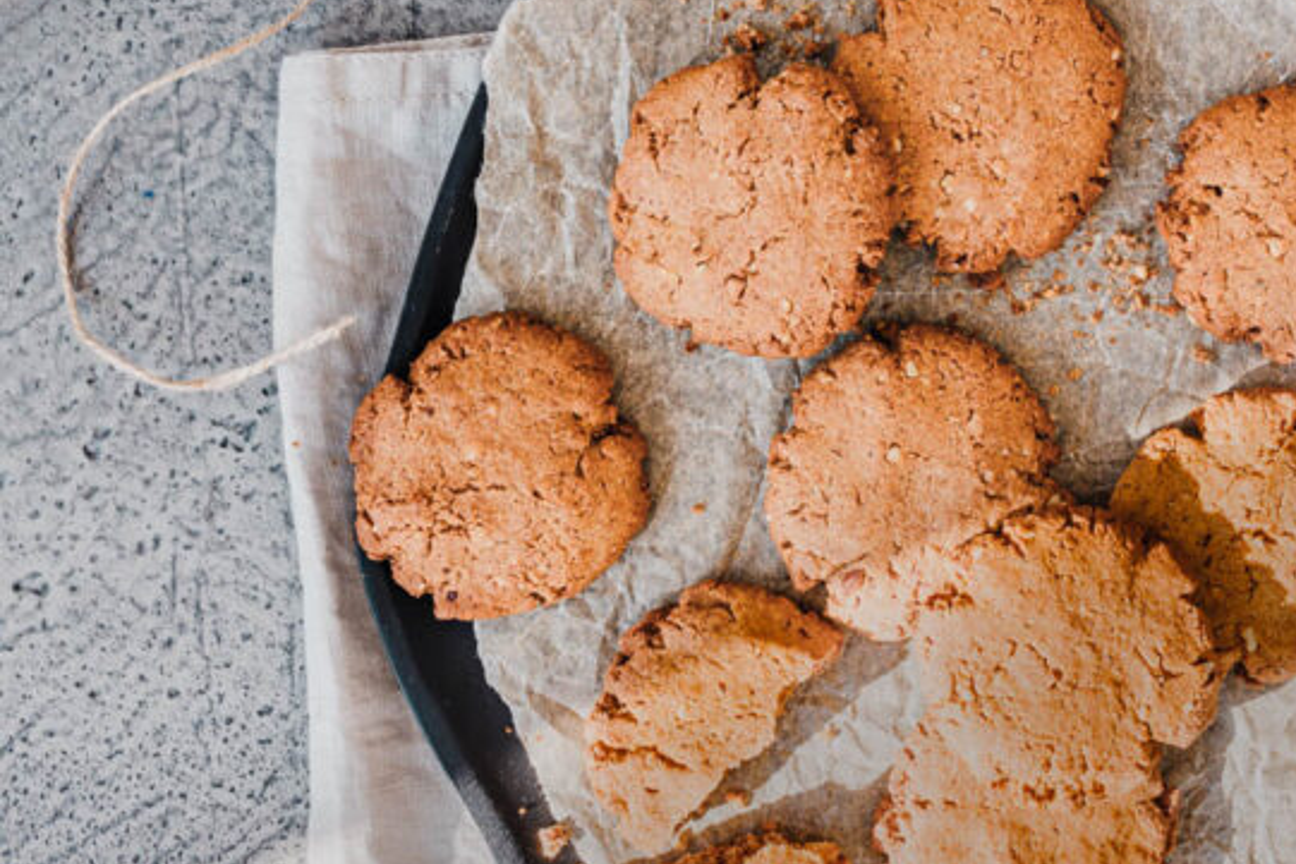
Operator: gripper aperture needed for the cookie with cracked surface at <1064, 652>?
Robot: Approximately 7 centimetres
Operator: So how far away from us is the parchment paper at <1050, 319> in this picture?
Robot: Approximately 42 centimetres
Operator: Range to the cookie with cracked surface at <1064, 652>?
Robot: Approximately 40 centimetres
